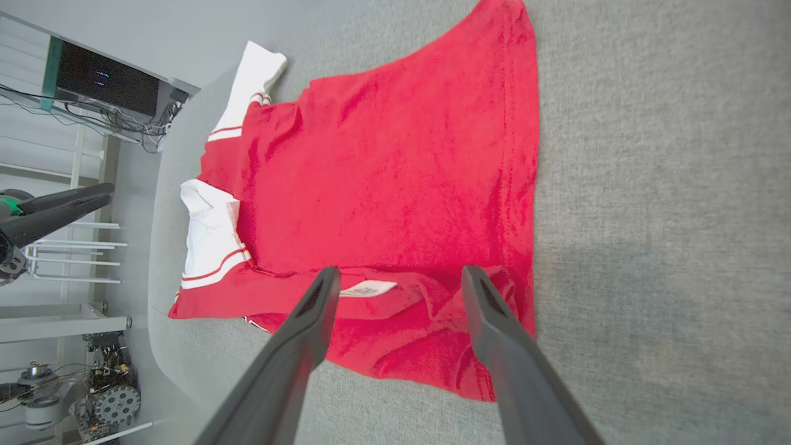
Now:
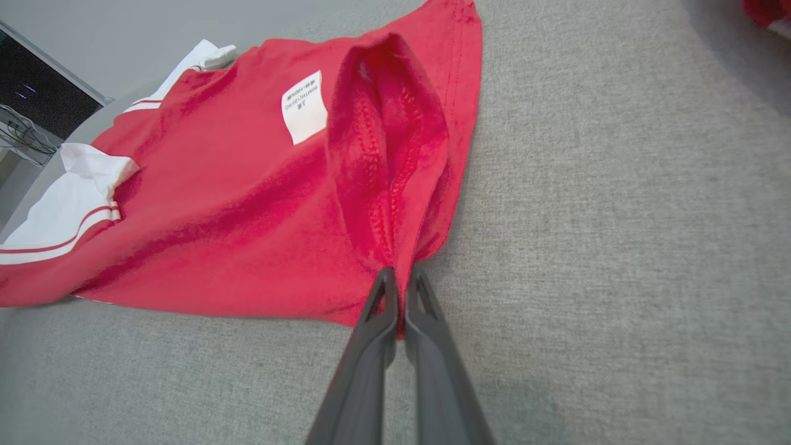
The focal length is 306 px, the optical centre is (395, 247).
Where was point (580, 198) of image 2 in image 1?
[639, 315]
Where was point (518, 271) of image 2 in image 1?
[576, 373]
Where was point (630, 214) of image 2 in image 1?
[684, 339]
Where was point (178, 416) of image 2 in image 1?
[337, 421]
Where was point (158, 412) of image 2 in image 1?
[323, 416]
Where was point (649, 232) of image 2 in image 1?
[698, 359]
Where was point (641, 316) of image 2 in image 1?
[675, 428]
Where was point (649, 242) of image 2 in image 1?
[696, 369]
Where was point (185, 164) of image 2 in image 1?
[283, 224]
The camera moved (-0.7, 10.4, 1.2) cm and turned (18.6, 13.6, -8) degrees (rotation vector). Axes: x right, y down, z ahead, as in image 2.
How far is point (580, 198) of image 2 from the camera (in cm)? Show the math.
In image 1: (639, 315)
Lens distortion: small
Without the rotation = (639, 315) rotated by (-18.6, -13.6, 8) degrees = (544, 442)
Shift in y = 442 - 198 = 244 px
Pixels from centre = 442 - 247 = 195 px
Depth = (focal length · move down - pixels from centre · move ahead) / shift = (306 · 10.4 - 195 · 1.2) / 244 = (3182.4 - 234) / 244 = 2948.4 / 244 = 12.1 cm
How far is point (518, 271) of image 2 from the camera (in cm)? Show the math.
In image 1: (576, 373)
Lens distortion: small
Without the rotation = (576, 373) rotated by (-18.6, -13.6, 8) degrees = (488, 513)
Shift in y = 513 - 271 = 242 px
Pixels from centre = 513 - 247 = 266 px
Depth = (focal length · move down - pixels from centre · move ahead) / shift = (306 · 10.4 - 266 · 1.2) / 242 = (3182.4 - 319.2) / 242 = 2863.2 / 242 = 11.8 cm
